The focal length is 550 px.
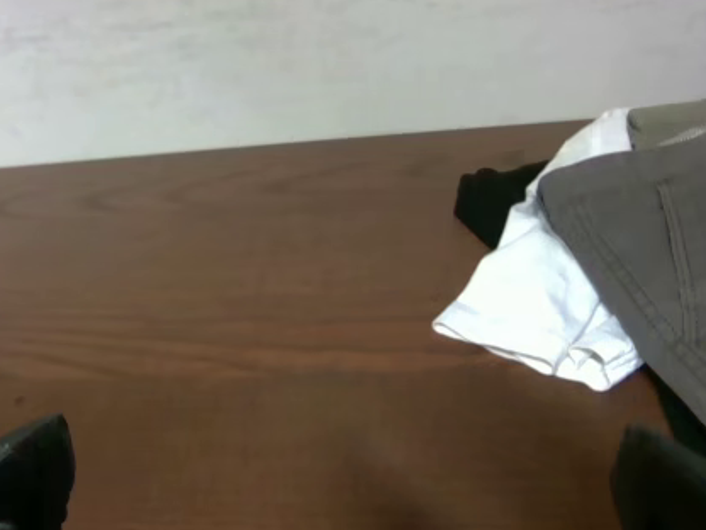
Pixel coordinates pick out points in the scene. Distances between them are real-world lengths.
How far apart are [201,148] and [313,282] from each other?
31.0 centimetres

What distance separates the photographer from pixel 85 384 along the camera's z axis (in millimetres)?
344

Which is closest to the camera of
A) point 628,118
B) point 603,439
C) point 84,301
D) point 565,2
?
point 603,439

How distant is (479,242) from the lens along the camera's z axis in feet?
1.382

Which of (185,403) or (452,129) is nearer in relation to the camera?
(185,403)

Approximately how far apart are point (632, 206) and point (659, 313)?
0.282 ft

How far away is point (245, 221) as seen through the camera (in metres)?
0.487

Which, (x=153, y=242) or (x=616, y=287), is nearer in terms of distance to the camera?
(x=616, y=287)

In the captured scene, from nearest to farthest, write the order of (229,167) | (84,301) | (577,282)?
(577,282)
(84,301)
(229,167)

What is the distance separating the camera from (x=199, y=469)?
11.18 inches

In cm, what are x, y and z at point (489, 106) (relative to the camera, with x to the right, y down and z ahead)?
(14.2, -16.5, 57.6)

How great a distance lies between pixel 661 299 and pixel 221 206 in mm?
372

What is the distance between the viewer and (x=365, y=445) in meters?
0.284

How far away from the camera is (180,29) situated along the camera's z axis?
55.6cm

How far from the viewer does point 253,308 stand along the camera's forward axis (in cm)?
38.7

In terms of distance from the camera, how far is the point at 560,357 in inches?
12.17

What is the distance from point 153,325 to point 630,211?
0.324 m

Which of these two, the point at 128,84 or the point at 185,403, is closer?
the point at 185,403

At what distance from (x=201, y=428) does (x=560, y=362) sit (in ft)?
0.670

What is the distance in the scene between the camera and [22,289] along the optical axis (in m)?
0.442

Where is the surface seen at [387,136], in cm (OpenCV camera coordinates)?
(3.7, -13.9, 59.8)

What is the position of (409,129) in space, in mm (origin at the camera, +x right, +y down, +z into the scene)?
(61, -146, 598)

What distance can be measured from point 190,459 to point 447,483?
0.133 m
